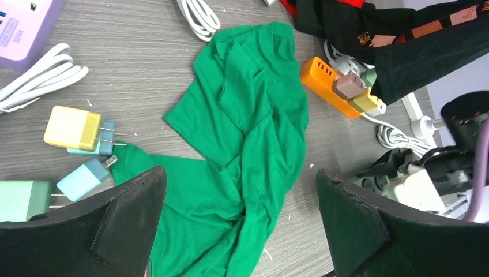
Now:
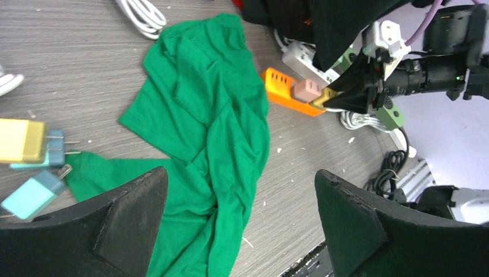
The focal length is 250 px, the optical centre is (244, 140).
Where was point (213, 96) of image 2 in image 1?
[255, 104]
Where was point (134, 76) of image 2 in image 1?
[183, 76]
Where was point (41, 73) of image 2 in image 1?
[102, 64]
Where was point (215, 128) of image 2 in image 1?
[253, 137]
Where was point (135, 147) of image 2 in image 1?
[175, 145]
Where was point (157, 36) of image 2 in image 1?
[210, 38]
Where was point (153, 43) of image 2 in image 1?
[204, 45]
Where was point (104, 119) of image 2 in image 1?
[150, 114]
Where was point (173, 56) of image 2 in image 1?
[222, 61]
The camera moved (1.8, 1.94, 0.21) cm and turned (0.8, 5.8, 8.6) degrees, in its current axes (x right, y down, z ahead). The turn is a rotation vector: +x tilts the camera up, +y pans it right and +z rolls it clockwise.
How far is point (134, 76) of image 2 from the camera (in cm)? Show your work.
Same point in image 1: (183, 76)
Lens distortion: small
With the camera's turn undone = (183, 76) rotated by (-0.8, -5.8, -8.6) degrees = (147, 90)
Parallax in y = 90 - 76 = 14 px
Pixels from centre = 90 - 140 = -50 px
Depth = (focal length × move down - pixels from centre × move ahead) / parallax = (250 × 1.94 - (-50) × 0.21) / 14 = (485 - (-10.5)) / 14 = 495.5 / 14 = 35.4 cm
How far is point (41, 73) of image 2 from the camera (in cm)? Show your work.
Same point in image 1: (102, 64)
Lens distortion: small
With the camera's turn undone = (102, 64) rotated by (-0.8, -5.8, -8.6) degrees = (57, 88)
Parallax in x = 57 - 41 = 16 px
Pixels from centre = 57 - 244 = -187 px
Depth = (focal length × move right - pixels from centre × move ahead) / parallax = (250 × 1.8 - (-187) × 0.21) / 16 = (450 - (-39.27)) / 16 = 489.27 / 16 = 30.6 cm
